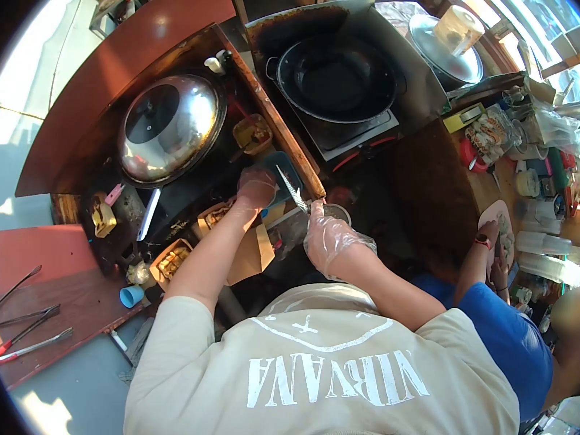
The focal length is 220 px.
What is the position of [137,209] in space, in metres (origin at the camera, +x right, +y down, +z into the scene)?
(-0.447, -0.027, 0.539)

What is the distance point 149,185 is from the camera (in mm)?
431

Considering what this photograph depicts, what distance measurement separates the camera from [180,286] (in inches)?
13.30

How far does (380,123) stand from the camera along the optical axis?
60.3 cm

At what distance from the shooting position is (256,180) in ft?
1.639

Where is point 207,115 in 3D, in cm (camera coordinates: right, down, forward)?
(-19.1, -23.3, 44.8)

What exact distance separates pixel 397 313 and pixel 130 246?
0.714m

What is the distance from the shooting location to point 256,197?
0.490m

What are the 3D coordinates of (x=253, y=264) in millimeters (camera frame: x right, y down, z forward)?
(-95, 119, 555)

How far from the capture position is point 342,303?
1.204ft

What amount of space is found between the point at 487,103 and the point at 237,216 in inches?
34.70

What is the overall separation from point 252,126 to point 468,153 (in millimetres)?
694

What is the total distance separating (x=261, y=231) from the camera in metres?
0.604

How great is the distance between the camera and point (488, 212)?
0.574 meters

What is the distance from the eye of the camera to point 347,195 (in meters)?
0.879

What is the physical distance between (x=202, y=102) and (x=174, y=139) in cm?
10.8
